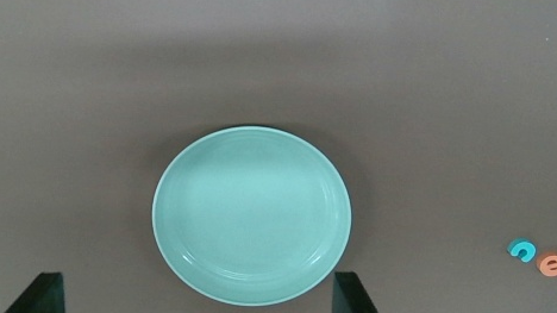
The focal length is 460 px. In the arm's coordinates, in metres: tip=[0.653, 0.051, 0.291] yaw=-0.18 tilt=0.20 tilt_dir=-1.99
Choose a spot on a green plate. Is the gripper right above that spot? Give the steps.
Green plate: pixel (252, 216)
Spot straight below the gripper: (232, 87)
Error right in the picture ≈ 0.020 m
Error up in the picture ≈ -0.134 m
Picture right, in the arm's axes = (cos(yaw), sin(yaw)) = (cos(-0.18), sin(-0.18)) = (0.984, -0.179)
Picture up, in the arm's axes = (-sin(yaw), cos(yaw)) = (0.179, 0.984)
Move = error right * picture right + error up * picture up = 0.020 * (0.984, -0.179) + (-0.134) * (0.179, 0.984) = (-0.004, -0.135) m
New position = tip + move = (0.653, 0.051) + (-0.004, -0.135) = (0.649, -0.084) m
Length of the move = sqrt((-0.004)^2 + (-0.135)^2) = 0.135 m
Lined up (within 0.02 m)? 0.135 >= 0.02, so no
